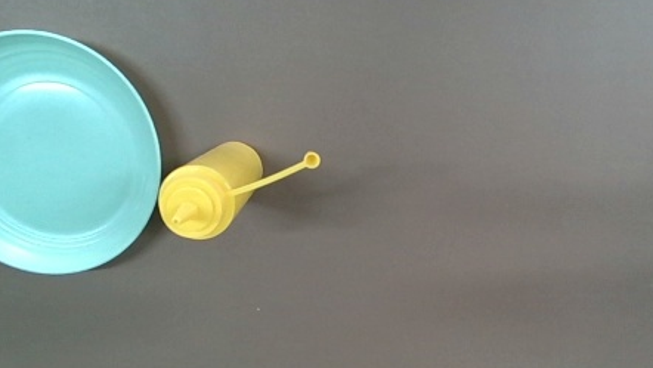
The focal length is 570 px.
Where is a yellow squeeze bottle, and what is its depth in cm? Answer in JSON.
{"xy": [206, 191], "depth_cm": 34.4}
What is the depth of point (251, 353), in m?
0.532
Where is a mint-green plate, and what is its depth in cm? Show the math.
Position in the image: (39, 145)
Endpoints: (38, 31), (38, 271)
Size in pixels = 271 - 31 = 240 px
True size: about 19.8 cm
Depth = focal length * true size / size in pixels = 570 * 19.8 / 240 = 47.0 cm
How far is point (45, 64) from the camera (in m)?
0.458
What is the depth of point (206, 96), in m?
0.474
